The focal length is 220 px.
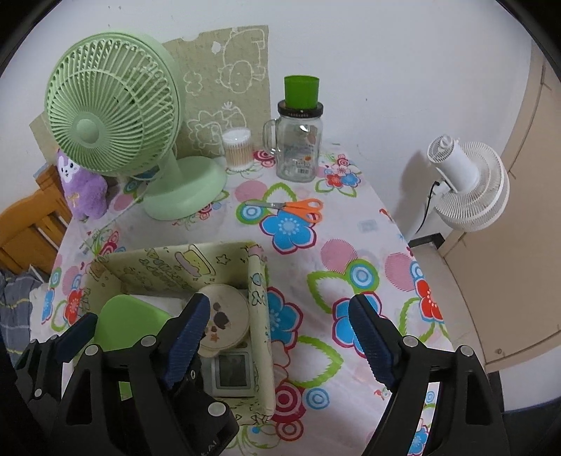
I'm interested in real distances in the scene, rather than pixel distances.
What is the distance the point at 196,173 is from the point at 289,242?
225 mm

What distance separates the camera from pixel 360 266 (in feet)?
0.928

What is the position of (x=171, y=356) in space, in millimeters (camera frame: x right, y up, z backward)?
(-41, -45, -67)

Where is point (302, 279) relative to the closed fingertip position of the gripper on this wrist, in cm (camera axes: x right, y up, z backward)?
(2.9, -1.4, -14.4)

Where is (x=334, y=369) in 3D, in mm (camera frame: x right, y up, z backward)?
(62, -145, -206)

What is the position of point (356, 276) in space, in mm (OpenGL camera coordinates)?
(103, -48, -274)

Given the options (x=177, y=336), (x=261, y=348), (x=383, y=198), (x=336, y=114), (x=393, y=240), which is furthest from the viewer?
(x=383, y=198)

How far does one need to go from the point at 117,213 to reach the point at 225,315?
1.145 ft

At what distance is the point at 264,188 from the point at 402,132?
446 mm

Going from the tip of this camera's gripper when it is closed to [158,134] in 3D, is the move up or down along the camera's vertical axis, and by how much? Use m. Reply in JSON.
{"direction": "up", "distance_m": 0.157}

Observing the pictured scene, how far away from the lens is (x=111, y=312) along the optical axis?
0.406ft

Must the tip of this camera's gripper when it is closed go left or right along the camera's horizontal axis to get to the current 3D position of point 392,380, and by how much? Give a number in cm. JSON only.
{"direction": "right", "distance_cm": 4.1}

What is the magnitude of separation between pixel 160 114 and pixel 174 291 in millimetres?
204

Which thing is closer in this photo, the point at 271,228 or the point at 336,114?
the point at 271,228

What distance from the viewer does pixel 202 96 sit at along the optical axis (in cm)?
33.7

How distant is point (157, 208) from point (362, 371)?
402 millimetres

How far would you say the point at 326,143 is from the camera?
1.547 feet

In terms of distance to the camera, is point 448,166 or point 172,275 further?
point 448,166

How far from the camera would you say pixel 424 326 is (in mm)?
225

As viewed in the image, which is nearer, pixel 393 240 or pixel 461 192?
pixel 393 240

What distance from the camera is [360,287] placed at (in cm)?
26.4

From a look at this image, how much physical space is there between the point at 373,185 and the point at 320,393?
62.6 centimetres

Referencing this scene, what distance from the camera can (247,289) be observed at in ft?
0.780

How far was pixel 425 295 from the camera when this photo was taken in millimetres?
250

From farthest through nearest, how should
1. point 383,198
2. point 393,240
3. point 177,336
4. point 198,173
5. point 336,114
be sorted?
point 383,198
point 336,114
point 198,173
point 393,240
point 177,336

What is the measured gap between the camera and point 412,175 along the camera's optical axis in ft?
2.055

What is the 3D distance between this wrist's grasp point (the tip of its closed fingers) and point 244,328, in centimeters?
9.5
